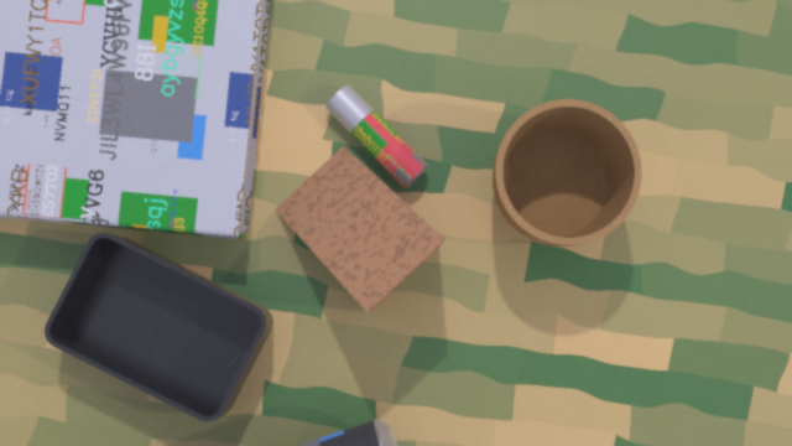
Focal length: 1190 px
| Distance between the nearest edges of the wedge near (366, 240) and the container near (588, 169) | 0.028 m |
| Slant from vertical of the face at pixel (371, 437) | 31 deg |
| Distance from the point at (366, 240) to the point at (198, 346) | 0.094 m |
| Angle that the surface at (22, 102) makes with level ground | 0 deg |
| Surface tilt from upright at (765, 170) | 90 deg |
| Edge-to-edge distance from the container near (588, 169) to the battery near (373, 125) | 0.029 m |
